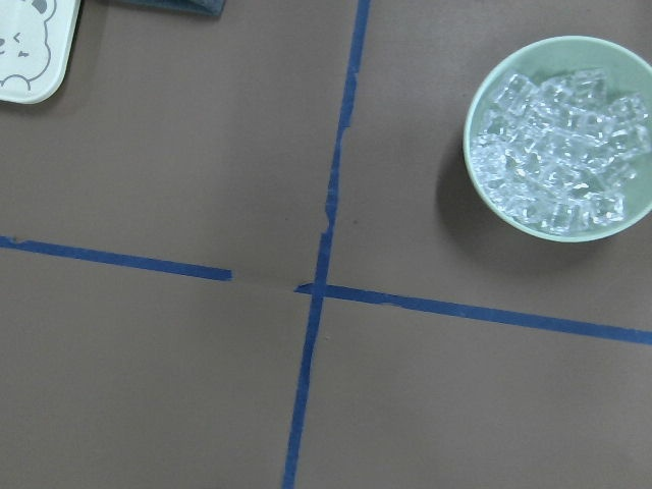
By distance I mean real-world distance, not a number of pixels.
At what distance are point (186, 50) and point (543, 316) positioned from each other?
359mm

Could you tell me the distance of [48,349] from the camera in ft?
1.304

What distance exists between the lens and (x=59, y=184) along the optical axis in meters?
0.403

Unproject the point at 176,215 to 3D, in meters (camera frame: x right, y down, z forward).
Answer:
(-0.125, -0.023, 0.391)

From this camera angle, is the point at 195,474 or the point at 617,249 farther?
the point at 195,474

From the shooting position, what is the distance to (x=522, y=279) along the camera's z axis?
36.2 cm

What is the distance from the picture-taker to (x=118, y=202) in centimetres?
39.7

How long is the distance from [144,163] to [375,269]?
0.212 metres

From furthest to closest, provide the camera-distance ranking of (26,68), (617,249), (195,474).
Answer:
(26,68), (195,474), (617,249)

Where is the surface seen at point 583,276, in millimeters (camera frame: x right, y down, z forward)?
(194, 26, 357)

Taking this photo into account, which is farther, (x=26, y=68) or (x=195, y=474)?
(x=26, y=68)

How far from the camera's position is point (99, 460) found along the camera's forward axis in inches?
15.32

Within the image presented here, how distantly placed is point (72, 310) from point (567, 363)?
0.400 m

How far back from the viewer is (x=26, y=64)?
0.407 metres

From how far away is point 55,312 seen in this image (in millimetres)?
398

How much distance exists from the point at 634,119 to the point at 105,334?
1.421 ft

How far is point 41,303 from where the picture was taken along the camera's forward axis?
400 millimetres

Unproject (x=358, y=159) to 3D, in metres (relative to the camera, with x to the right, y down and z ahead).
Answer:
(0.025, -0.067, 0.378)

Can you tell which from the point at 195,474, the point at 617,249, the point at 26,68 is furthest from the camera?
the point at 26,68

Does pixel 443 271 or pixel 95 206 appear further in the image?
pixel 95 206

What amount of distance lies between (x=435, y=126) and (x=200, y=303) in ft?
0.778

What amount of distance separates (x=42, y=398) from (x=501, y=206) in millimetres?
400

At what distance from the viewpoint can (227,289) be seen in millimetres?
384
